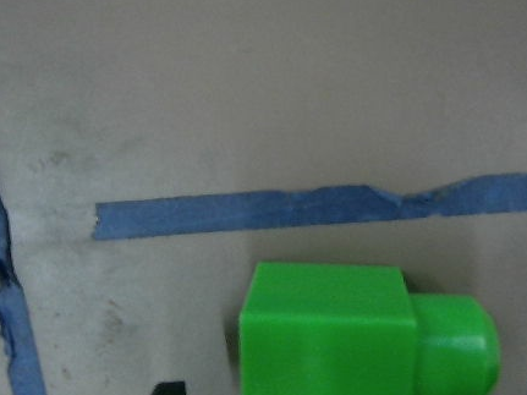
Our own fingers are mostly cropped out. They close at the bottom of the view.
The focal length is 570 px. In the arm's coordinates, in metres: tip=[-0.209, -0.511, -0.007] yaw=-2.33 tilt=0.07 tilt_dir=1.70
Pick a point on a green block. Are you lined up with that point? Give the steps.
Green block: at (347, 377)
Where the gripper would land: (354, 393)
Gap right in the image ~ -0.002 m
Gap up in the image ~ 0.024 m
Image right, in the arm's axes = (cos(yaw), sin(yaw)) = (cos(-2.33), sin(-2.33)) = (-0.688, -0.725)
Image up, in the arm's axes = (-sin(yaw), cos(yaw)) = (0.725, -0.688)
Move = gap right * image right + gap up * image up = -0.002 * (-0.688, -0.725) + 0.024 * (0.725, -0.688) = (0.019, -0.015) m
Target = tip + move = (-0.209, -0.511) + (0.019, -0.015) = (-0.190, -0.526) m
Length of the move = sqrt(0.019**2 + (-0.015)**2) = 0.024 m
Lined up (within 0.02 m)? 0.024 >= 0.02, so no
